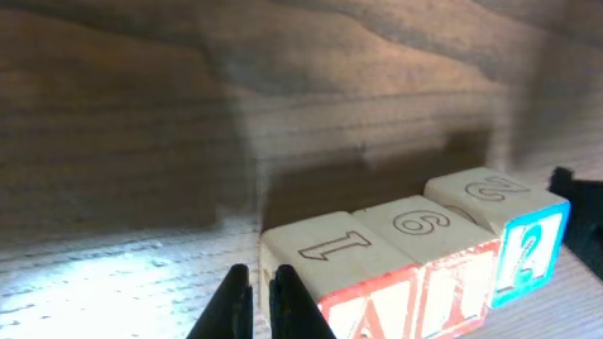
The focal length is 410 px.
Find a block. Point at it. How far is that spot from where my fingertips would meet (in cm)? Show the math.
Where the fingertips would meet: at (254, 289), depth: about 9.5 cm
Block: at (512, 208), depth: about 11.7 cm
Ahead = object depth - fingertip depth = 11.7 - 9.5 = 2.2 cm
Right of the fingertips: about 7.4 cm
Down from the fingertips: about -1.5 cm
Distance = sqrt(ahead^2 + right^2 + down^2) = sqrt(2.2^2 + 7.4^2 + (-1.5)^2) = 7.9 cm
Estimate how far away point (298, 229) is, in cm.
11.2
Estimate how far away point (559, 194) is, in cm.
13.6
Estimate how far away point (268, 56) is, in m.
0.10
